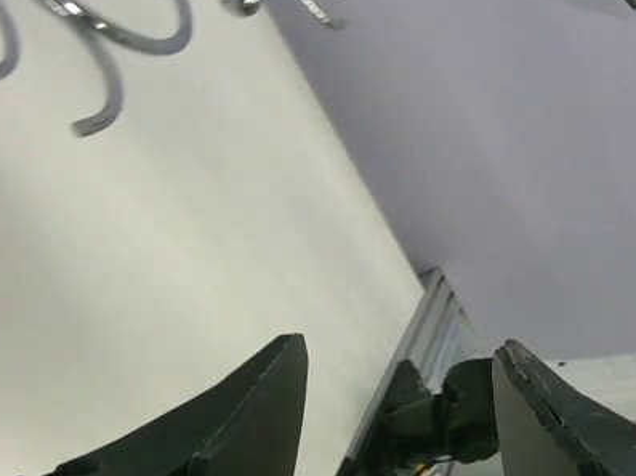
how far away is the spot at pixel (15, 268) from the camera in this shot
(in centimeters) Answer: 39.4 centimeters
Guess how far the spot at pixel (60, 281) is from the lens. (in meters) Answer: 0.414 meters
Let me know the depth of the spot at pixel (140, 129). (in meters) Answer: 0.521 meters
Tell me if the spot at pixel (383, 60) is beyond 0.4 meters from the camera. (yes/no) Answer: yes
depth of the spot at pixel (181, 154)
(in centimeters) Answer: 55.0 centimeters
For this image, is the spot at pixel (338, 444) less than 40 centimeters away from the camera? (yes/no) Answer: no
